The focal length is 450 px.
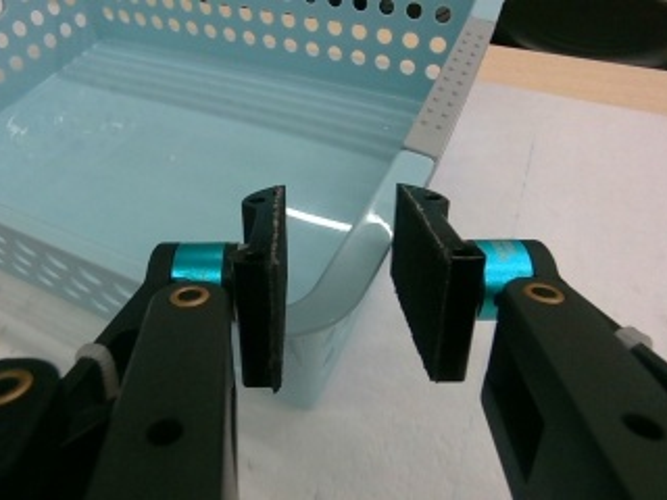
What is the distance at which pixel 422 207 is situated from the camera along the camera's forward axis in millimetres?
100

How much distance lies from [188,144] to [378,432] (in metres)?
0.19

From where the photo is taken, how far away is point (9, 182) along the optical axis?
0.24 metres

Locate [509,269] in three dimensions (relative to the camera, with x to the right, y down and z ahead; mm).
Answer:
(32, 4, 85)

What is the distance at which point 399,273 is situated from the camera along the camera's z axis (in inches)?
4.37

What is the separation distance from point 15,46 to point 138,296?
297 mm

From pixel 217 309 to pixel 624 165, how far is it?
24.4cm

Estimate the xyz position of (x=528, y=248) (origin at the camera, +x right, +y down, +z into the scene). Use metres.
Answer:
(0.037, 0.000, 0.089)

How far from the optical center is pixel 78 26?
0.31 m

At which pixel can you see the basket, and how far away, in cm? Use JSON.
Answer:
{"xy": [121, 178], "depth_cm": 24.1}

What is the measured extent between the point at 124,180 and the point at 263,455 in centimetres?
16.5

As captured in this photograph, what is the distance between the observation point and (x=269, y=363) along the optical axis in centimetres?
8.3

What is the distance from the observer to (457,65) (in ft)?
0.61

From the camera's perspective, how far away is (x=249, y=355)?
0.08 meters

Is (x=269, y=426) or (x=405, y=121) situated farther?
(x=405, y=121)

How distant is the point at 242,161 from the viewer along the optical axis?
0.25 m

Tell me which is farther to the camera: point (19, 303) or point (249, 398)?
point (19, 303)

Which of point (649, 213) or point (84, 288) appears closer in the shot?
point (84, 288)
